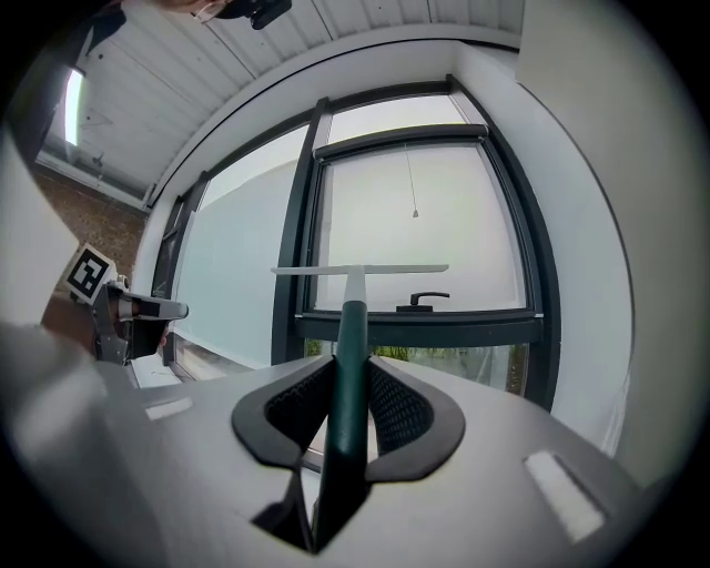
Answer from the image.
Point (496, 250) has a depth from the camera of 50 cm.
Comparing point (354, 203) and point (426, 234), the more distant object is point (354, 203).
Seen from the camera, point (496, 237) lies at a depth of 50 cm.
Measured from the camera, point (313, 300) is 65 cm away.
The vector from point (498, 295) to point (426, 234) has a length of 34 cm.
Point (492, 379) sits 45 cm from the camera.
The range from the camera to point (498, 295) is 47 cm.
